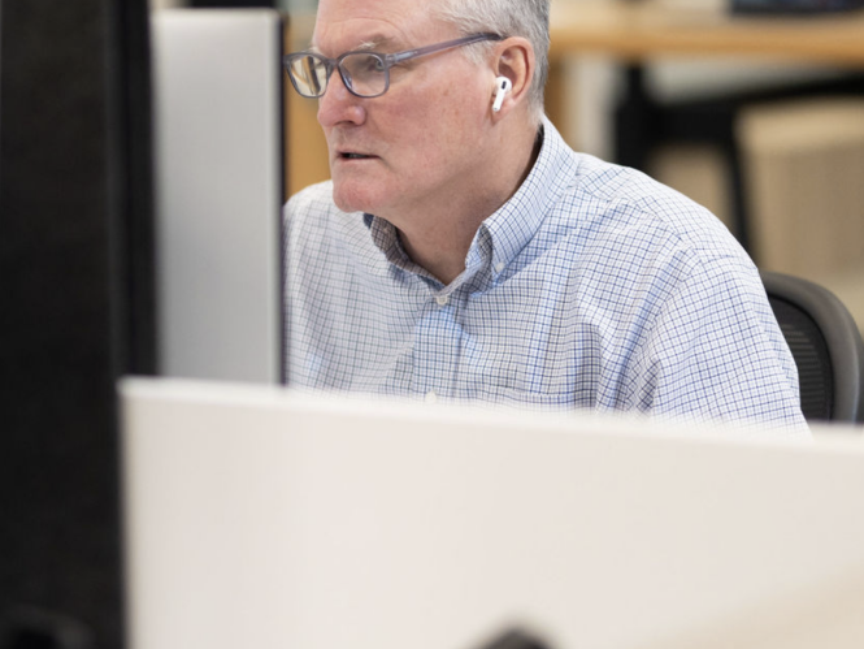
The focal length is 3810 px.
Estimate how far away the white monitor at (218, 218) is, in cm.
268.4
